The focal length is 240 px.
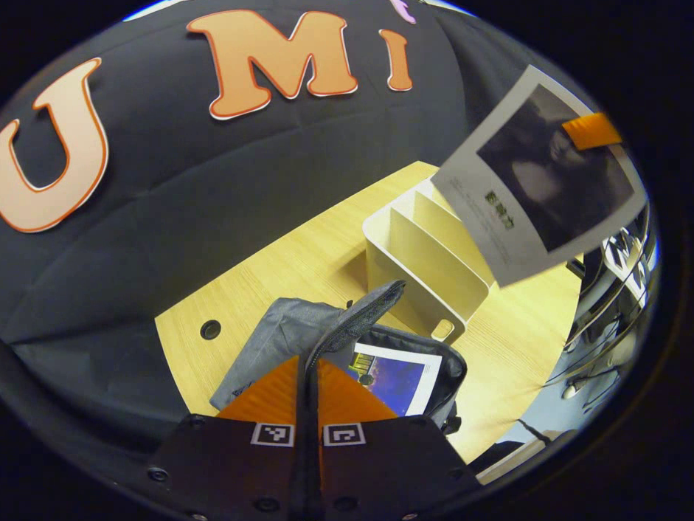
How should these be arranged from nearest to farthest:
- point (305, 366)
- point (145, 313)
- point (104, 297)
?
1. point (305, 366)
2. point (104, 297)
3. point (145, 313)

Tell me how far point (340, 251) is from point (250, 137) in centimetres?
37.7

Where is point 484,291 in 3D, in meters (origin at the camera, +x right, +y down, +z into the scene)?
(0.238, 0.057, 0.350)

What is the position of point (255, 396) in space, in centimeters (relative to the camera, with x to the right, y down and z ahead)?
(-3.8, 7.0, 8.4)

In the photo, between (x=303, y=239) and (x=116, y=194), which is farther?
(x=303, y=239)

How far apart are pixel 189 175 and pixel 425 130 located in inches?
35.68

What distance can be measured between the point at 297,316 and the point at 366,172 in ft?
1.891

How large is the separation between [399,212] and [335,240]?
25.3 centimetres

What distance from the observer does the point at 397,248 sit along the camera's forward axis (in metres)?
0.486

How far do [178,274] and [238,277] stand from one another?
163mm

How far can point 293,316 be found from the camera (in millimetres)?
448

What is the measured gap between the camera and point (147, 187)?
289 mm

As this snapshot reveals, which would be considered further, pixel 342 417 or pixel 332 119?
pixel 332 119

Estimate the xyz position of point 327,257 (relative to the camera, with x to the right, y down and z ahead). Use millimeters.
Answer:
(-48, -10, 596)

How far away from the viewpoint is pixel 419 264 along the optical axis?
464 mm

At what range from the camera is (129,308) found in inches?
15.49

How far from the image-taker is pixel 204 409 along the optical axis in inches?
13.07

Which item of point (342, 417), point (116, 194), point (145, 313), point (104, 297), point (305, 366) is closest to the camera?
point (342, 417)

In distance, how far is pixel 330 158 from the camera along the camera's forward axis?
587 millimetres

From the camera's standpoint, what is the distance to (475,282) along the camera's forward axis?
36.1 cm

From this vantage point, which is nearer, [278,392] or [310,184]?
[278,392]

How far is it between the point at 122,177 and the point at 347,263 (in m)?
0.534

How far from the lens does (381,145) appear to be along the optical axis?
71.9 cm
